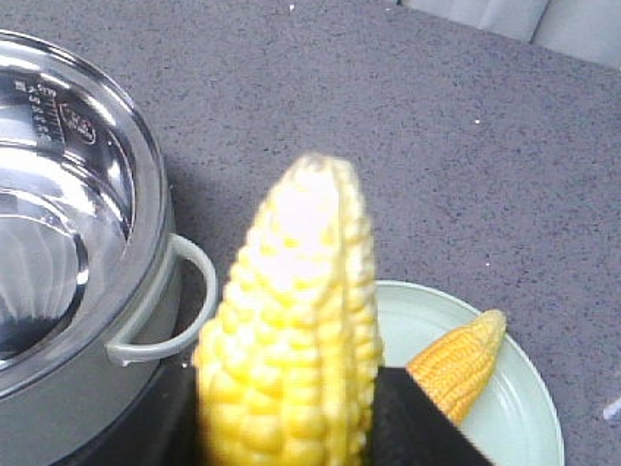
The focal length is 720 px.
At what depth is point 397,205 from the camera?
54.2cm

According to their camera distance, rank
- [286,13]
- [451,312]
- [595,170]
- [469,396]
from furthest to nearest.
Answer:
[286,13]
[595,170]
[451,312]
[469,396]

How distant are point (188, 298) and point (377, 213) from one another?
0.16 metres

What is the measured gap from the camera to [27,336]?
42.5 cm

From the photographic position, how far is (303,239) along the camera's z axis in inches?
4.25

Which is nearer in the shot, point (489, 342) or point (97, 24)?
point (489, 342)

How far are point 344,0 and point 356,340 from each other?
60.0 cm

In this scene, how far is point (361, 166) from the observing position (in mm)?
561

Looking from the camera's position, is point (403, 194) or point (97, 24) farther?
point (97, 24)

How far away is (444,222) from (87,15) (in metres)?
0.35

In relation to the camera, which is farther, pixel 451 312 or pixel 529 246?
pixel 529 246

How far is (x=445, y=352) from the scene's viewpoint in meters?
0.43

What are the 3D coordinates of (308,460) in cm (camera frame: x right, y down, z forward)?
(0.0, 3.2, 10.1)

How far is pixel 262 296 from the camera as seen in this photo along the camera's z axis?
0.351 feet

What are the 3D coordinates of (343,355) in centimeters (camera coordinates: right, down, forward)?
(0.5, 1.8, 10.6)

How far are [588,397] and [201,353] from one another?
0.42 meters

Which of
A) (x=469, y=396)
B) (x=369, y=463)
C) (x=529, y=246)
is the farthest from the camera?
(x=529, y=246)

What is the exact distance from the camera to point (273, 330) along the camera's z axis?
105 millimetres

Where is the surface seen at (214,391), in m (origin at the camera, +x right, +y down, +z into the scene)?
(-0.014, 0.023, 0.104)

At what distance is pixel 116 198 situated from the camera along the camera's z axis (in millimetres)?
439

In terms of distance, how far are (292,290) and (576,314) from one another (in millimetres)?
444

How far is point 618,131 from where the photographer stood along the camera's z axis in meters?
0.60

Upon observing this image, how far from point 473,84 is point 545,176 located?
0.10 m
